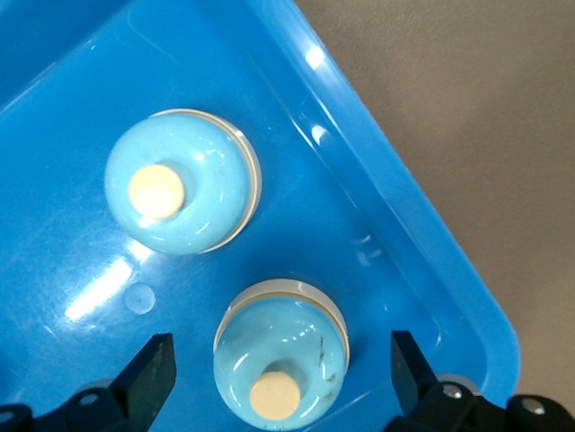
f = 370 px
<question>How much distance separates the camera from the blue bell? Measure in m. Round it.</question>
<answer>0.15 meters</answer>
